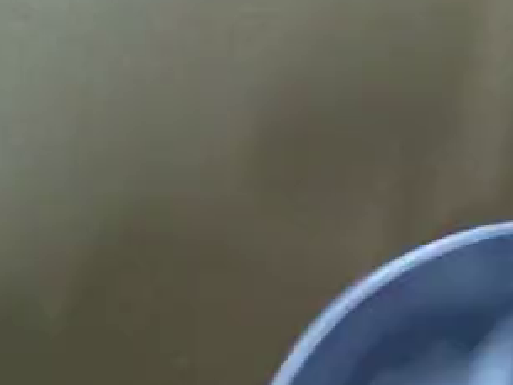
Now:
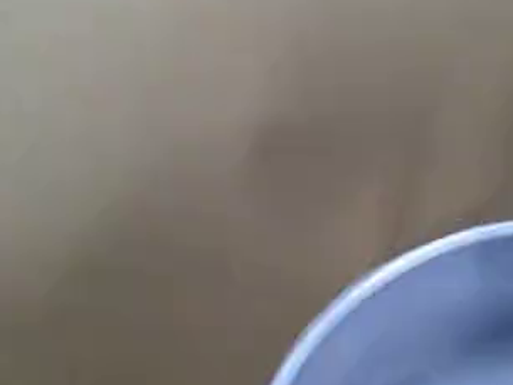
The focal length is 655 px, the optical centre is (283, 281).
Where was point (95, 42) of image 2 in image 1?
out of view
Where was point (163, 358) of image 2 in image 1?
[113, 251]
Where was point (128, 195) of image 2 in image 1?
[71, 73]
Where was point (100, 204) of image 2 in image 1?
[40, 82]
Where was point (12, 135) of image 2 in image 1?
out of view
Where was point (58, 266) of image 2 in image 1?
out of view
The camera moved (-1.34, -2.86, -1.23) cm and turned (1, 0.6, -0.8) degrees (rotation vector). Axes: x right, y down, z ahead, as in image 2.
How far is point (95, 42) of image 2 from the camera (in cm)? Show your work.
Match in image 1: out of view, so can't triangulate
Depth ≈ 17.9 cm
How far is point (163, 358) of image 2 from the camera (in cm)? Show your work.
Match in image 1: (113, 251)
Lens distortion: small
Without the rotation = (113, 251) rotated by (-1, -0.6, 0.8) degrees = (106, 260)
Parallax in y = 260 - 358 = -98 px
Pixels from centre = 260 - 281 = -21 px
Depth = (focal length * move down - pixels from centre * move ahead) / parallax = (655 * (-2.86) - (-21) * (-1.23)) / (-98) = (-1873.3 - 25.83) / (-98) = -1899.13 / (-98) = 19.4 cm
